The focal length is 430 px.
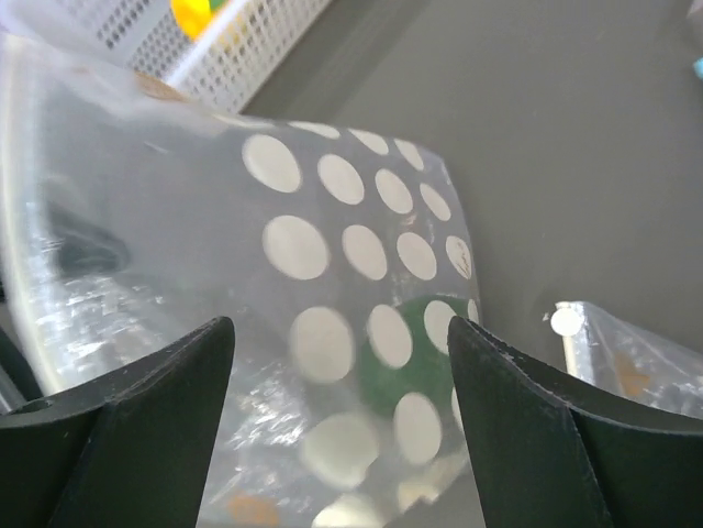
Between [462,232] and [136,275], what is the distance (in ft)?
0.697

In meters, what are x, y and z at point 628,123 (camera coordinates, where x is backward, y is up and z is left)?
(-0.307, 0.104, -0.200)

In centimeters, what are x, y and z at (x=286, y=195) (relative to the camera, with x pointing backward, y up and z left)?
(-20.5, 3.4, 3.1)

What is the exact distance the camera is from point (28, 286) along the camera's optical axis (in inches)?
5.40

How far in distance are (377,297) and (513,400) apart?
12.5cm

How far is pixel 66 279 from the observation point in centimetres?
14.3

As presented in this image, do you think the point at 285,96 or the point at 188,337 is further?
the point at 285,96

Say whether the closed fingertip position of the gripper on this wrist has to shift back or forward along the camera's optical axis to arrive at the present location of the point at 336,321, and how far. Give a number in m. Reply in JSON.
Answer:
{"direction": "forward", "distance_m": 0.045}

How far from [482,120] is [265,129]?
199 millimetres

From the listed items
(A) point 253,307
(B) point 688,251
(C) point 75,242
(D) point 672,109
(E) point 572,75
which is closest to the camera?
(C) point 75,242

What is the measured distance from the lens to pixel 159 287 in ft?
0.515

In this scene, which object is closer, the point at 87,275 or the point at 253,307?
the point at 87,275

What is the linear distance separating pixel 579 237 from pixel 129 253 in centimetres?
27.9

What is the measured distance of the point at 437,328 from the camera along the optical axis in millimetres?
236

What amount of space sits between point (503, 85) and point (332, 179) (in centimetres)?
20.0

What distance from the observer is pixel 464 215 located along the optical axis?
0.323 metres

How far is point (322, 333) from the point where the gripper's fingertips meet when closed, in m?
0.041

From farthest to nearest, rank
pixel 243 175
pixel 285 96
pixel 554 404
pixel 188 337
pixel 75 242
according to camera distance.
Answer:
1. pixel 285 96
2. pixel 243 175
3. pixel 75 242
4. pixel 188 337
5. pixel 554 404

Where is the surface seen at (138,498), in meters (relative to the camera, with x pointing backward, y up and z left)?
(-0.081, -0.044, 0.040)

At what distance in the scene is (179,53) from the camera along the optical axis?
453 millimetres

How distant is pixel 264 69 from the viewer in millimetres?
399

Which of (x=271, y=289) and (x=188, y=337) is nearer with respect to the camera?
(x=188, y=337)

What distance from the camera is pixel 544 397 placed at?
0.081 m

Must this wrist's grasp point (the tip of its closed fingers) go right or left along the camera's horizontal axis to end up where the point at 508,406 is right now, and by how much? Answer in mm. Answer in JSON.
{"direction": "right", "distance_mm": 39}

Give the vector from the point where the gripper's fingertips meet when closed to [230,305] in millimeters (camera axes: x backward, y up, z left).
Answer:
(-20, 5, 44)

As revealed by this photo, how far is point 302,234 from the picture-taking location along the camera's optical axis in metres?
0.201

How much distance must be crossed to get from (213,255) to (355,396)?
8.5 centimetres
